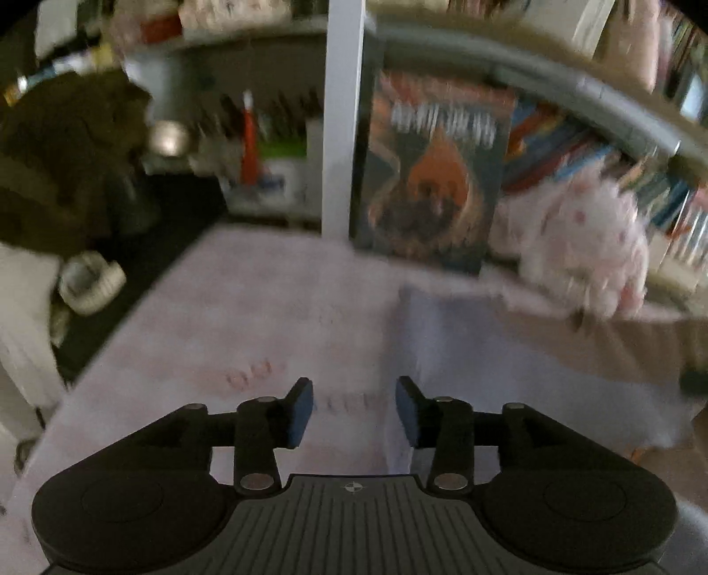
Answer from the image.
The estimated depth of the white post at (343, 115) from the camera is 0.35 m.
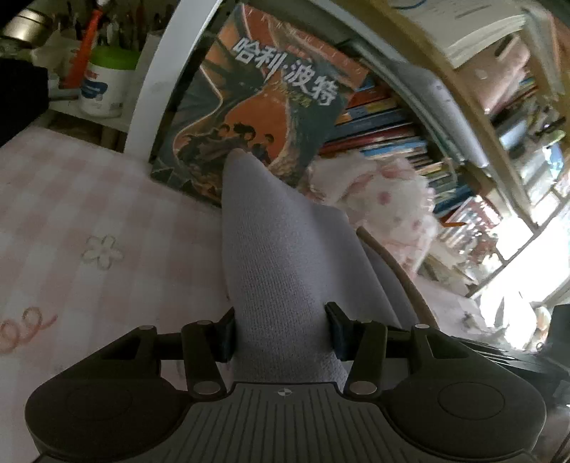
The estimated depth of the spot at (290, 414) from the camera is 0.05 m.
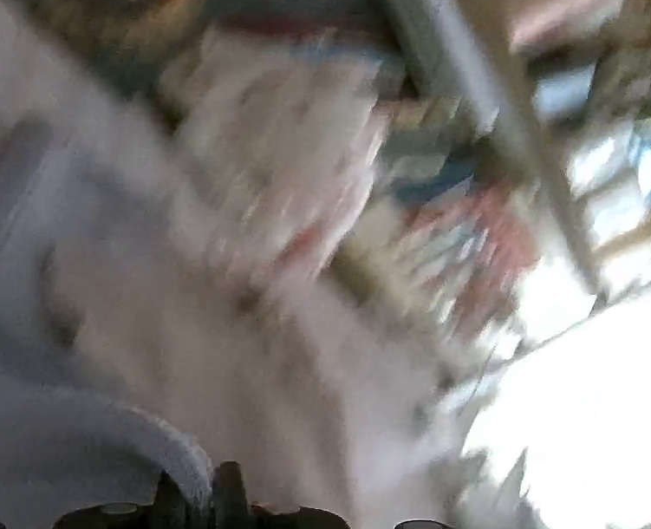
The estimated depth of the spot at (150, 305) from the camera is 0.38 m.
